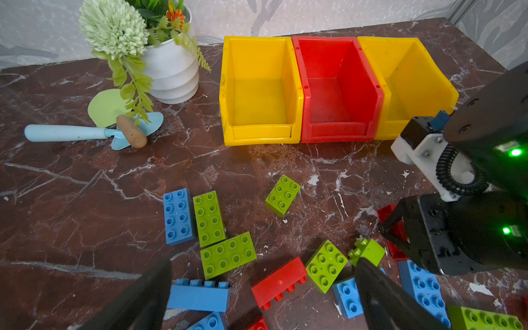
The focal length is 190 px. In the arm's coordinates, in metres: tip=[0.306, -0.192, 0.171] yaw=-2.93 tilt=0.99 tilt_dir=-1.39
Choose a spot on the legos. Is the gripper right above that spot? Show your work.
Legos: at (225, 254)
Spot straight below the gripper: (255, 276)
Gap right in the picture ≈ -0.036 m
Gap up in the picture ≈ 0.021 m
Picture right, in the arm's axes = (cos(yaw), sin(yaw)) = (cos(-2.93), sin(-2.93)) = (-0.978, -0.210)
Picture up, in the arm's axes = (-sin(yaw), cos(yaw)) = (0.210, -0.978)
Move = gap right * picture right + gap up * picture up = -0.036 * (-0.978, -0.210) + 0.021 * (0.210, -0.978) = (0.040, -0.013) m
Goal = tip + move = (0.306, -0.192) + (0.040, -0.013) = (0.346, -0.205) m
Distance to move = sqrt(0.040^2 + (-0.013)^2) = 0.042 m
Lined up (within 0.02 m)? 0.042 >= 0.02, so no
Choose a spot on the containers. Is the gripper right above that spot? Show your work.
Containers: at (337, 132)
Spot straight below the gripper: (255, 276)
Gap right in the picture ≈ 0.126 m
Gap up in the picture ≈ 0.184 m
Picture right, in the arm's axes = (cos(yaw), sin(yaw)) = (cos(-2.93), sin(-2.93)) = (-0.978, -0.210)
Picture up, in the arm's axes = (-sin(yaw), cos(yaw)) = (0.210, -0.978)
Move = gap right * picture right + gap up * picture up = 0.126 * (-0.978, -0.210) + 0.184 * (0.210, -0.978) = (-0.085, -0.206) m
Goal = tip + move = (0.306, -0.192) + (-0.085, -0.206) = (0.221, -0.398) m
Distance to move = sqrt((-0.085)^2 + (-0.206)^2) = 0.223 m
Lined up (within 0.02 m)? 0.223 >= 0.02, so no
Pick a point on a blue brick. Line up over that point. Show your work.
Blue brick: at (200, 297)
Spot straight below the gripper: (255, 276)
Gap right in the picture ≈ -0.059 m
Gap up in the picture ≈ -0.019 m
Picture right, in the arm's axes = (cos(yaw), sin(yaw)) = (cos(-2.93), sin(-2.93)) = (-0.978, -0.210)
Picture up, in the arm's axes = (-sin(yaw), cos(yaw)) = (0.210, -0.978)
Move = gap right * picture right + gap up * picture up = -0.059 * (-0.978, -0.210) + (-0.019) * (0.210, -0.978) = (0.054, 0.031) m
Goal = tip + move = (0.306, -0.192) + (0.054, 0.031) = (0.360, -0.161) m
Distance to move = sqrt(0.054^2 + 0.031^2) = 0.062 m
Lined up already (within 0.02 m)? 0.062 >= 0.02, so no
